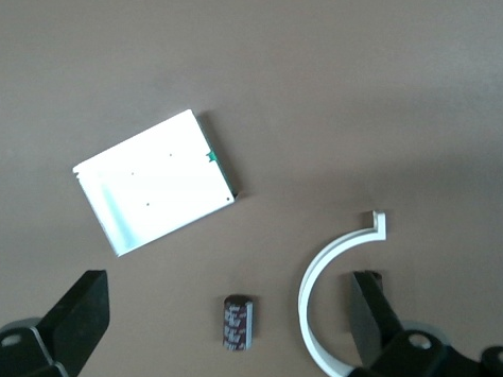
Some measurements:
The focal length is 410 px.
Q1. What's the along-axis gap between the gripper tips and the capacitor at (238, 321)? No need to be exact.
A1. around 23 centimetres

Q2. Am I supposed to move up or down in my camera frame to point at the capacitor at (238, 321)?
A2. down

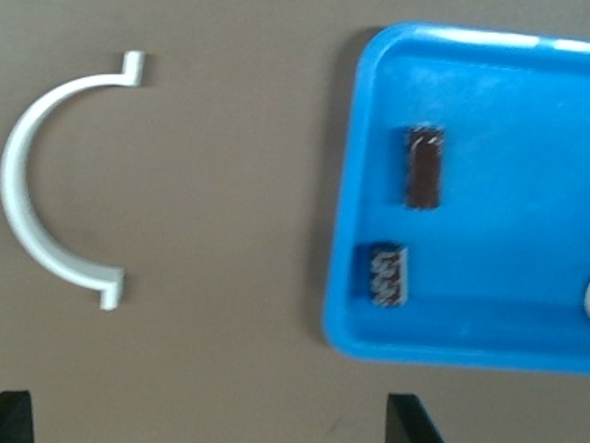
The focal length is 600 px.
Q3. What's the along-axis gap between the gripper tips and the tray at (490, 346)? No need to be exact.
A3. around 32 centimetres

